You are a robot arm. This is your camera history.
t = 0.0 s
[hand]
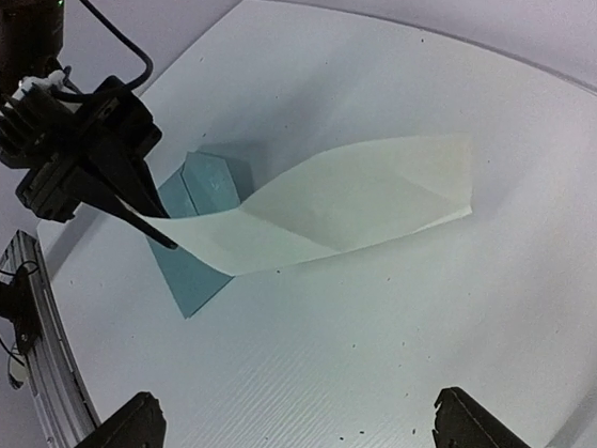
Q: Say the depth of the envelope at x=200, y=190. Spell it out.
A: Nineteen inches.
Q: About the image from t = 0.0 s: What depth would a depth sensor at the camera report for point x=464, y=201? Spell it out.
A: Thirteen inches.
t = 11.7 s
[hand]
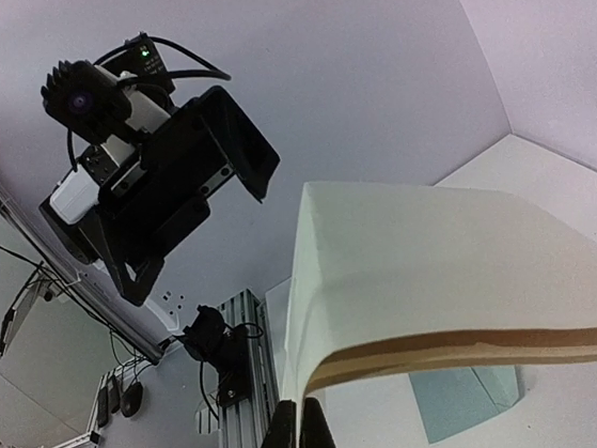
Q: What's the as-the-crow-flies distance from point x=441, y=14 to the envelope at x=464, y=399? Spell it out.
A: Twenty-eight inches.
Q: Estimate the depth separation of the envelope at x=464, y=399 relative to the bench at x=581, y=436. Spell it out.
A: Five inches.
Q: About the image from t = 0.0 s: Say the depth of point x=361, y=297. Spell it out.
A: Thirteen inches.
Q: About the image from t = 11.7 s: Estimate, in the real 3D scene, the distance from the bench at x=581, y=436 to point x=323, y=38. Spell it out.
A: Twenty-nine inches.
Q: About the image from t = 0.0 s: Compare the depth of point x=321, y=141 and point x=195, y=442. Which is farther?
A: Point x=321, y=141.
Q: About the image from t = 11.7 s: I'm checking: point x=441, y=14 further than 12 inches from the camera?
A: Yes.
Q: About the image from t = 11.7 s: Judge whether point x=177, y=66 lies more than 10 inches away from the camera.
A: Yes.
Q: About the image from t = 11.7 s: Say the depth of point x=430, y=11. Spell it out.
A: Twenty-five inches.
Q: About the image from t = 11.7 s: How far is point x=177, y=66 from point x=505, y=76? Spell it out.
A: Twenty-six inches.
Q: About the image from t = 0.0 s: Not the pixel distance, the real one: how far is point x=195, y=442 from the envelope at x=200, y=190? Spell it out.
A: Thirteen inches.
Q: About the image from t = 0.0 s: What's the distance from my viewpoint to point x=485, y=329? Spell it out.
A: Eleven inches.
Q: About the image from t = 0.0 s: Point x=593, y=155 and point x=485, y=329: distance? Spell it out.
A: Nine inches.
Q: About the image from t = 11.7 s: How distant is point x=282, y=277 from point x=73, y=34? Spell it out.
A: Twenty-seven inches.
